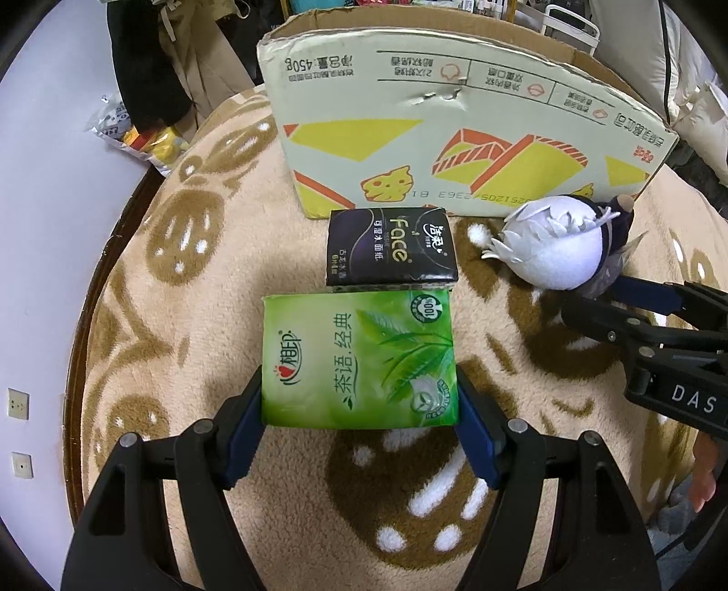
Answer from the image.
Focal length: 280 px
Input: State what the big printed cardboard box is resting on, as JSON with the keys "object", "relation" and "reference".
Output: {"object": "printed cardboard box", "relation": "on", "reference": "fuzzy blanket"}
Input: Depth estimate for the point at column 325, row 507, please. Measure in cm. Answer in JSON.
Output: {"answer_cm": 11.3}
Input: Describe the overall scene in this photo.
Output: A black gripper with blue pads reaches over a fuzzy beige blanket with brown and white patterns, with a green tissue pack between its jaws. A small black pack, a white round object with a ruffled top and a large printed cardboard box sit beyond it. A second black gripper arm marked DAS comes in from the right, near a person's fingers.
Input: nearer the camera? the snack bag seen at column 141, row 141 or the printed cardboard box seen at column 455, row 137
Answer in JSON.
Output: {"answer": "printed cardboard box"}
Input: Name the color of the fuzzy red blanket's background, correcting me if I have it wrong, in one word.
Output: Beige
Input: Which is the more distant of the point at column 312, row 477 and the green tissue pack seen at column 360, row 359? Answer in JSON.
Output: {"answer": "point at column 312, row 477"}
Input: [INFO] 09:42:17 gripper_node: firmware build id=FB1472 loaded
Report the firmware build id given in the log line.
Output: The build id is FB1472.
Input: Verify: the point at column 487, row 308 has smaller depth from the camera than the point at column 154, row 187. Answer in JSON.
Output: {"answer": true}
